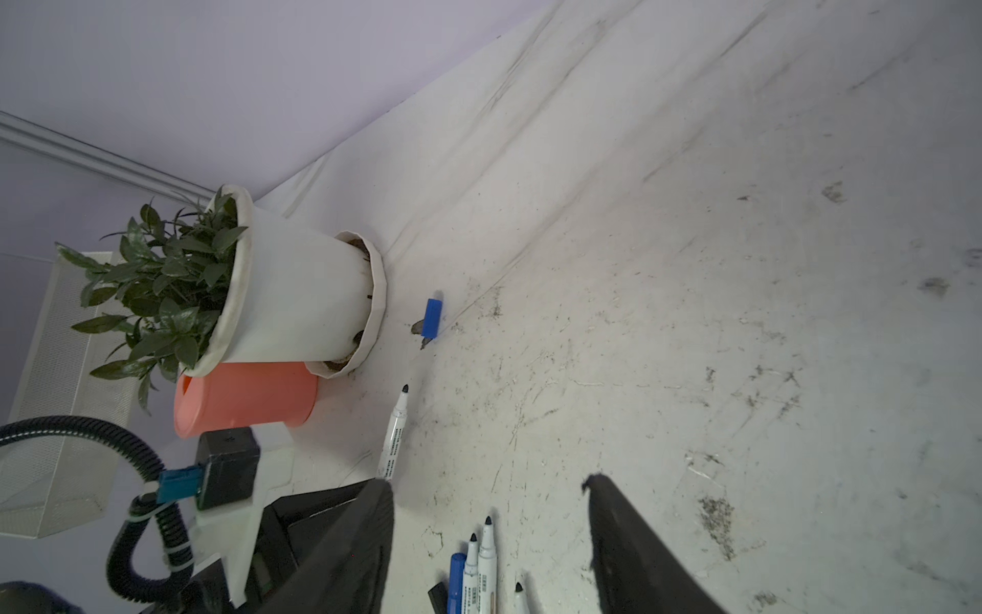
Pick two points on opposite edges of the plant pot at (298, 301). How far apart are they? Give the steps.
Physical size ≈ 13.3 cm
Opposite edges: (230, 285), (369, 314)
Apparent size = √((369 - 230)² + (314 - 285)²) = 142 px
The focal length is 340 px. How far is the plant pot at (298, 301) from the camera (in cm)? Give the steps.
Distance = focal length · physical size / apparent size = 340 · 13.3 / 142 = 31.8 cm
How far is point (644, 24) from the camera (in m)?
0.25
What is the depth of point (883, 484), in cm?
15.1
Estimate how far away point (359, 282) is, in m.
0.37
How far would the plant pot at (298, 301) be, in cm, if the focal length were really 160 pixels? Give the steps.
Distance = focal length · physical size / apparent size = 160 · 13.3 / 142 = 15.0 cm
